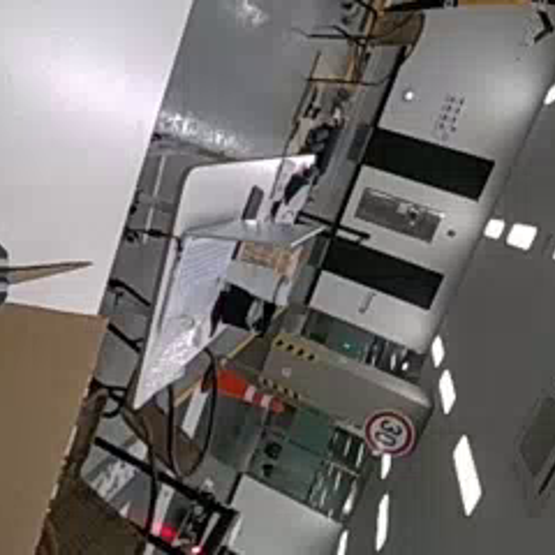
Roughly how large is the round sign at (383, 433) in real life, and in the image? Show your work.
Real size ≈ 43.6 cm
Opposite edges: (366, 433), (415, 433)
Apparent size = 415 - 366 = 49 px
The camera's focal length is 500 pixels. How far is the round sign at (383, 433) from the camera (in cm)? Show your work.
Depth = focal length · real size / apparent size = 500 · 43.6 / 49 = 444.9 cm
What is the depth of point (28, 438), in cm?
30.1
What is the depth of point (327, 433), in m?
10.512
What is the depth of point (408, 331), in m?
9.799
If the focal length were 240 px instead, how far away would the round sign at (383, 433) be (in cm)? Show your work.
Depth = focal length · real size / apparent size = 240 · 43.6 / 49 = 213.6 cm
